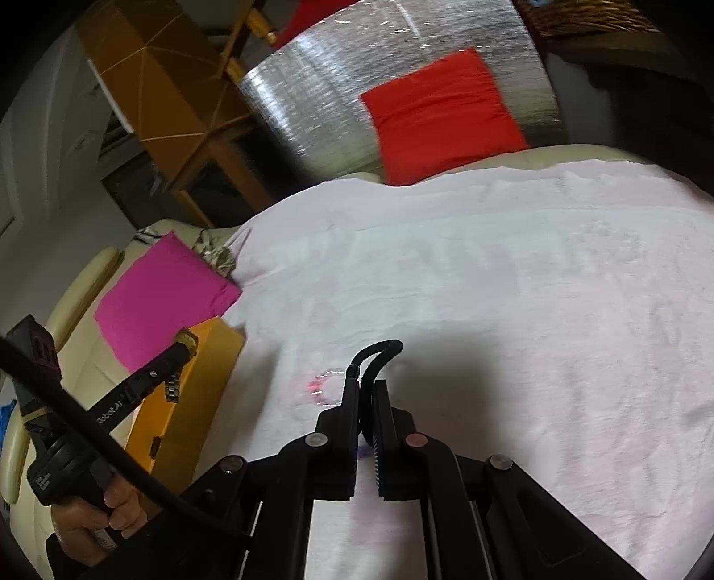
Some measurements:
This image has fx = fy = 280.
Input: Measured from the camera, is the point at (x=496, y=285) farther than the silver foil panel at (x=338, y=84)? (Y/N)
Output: N
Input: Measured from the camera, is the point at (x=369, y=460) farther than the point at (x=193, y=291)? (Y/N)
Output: N
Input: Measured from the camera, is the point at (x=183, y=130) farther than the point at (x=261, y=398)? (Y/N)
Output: Y
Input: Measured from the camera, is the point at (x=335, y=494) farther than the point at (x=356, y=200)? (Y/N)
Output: N
